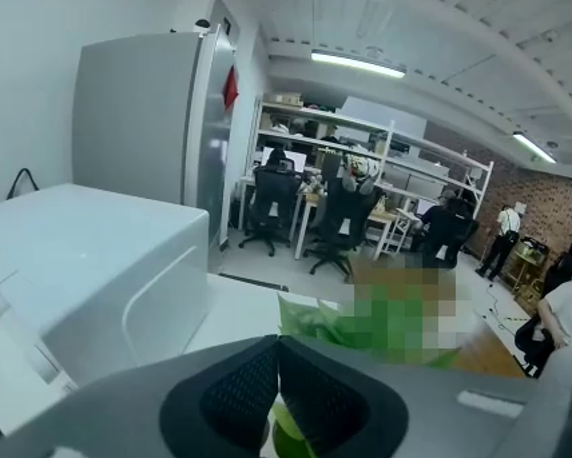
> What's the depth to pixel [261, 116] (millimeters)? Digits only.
2720
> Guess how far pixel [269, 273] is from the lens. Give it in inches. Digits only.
78.8
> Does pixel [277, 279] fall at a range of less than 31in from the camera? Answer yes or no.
no
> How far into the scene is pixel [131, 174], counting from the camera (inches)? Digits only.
21.7
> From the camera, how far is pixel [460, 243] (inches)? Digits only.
70.1
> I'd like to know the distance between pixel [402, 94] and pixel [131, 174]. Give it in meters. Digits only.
3.968
